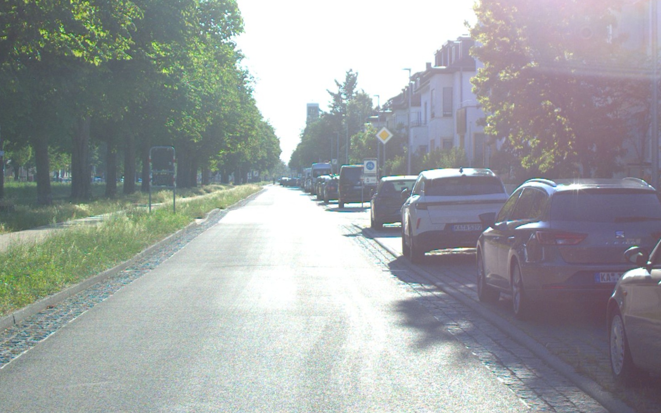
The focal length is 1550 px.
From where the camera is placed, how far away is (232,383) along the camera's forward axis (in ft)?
35.8

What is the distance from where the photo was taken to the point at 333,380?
11.2m

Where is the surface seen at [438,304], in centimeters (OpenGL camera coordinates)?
(124, -112, -1790)

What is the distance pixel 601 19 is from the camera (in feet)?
134

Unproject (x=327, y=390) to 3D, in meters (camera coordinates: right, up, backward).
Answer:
(-0.02, -1.24, -10.57)

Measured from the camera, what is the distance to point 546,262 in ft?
50.2

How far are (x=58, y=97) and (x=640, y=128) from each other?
2212cm

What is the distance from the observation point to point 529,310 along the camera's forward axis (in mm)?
15674

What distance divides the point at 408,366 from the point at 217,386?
2051mm

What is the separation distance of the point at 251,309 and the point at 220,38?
50296mm

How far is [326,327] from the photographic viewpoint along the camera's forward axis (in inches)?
583

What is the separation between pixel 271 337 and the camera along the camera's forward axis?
545 inches

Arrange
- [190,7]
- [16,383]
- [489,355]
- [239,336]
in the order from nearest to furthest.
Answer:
[16,383]
[489,355]
[239,336]
[190,7]

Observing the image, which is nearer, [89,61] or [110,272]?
[110,272]

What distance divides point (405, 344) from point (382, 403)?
328 cm

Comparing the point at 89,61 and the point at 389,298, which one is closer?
the point at 389,298

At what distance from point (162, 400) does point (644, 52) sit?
26406mm

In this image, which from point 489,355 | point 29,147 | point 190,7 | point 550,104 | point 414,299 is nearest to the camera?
point 489,355

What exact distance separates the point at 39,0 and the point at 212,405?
24.4 metres

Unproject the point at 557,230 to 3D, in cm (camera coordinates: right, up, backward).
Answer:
(219, -23, -1507)

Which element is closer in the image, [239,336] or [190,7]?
[239,336]

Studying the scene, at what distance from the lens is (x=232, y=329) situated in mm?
14403

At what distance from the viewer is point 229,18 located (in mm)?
62523
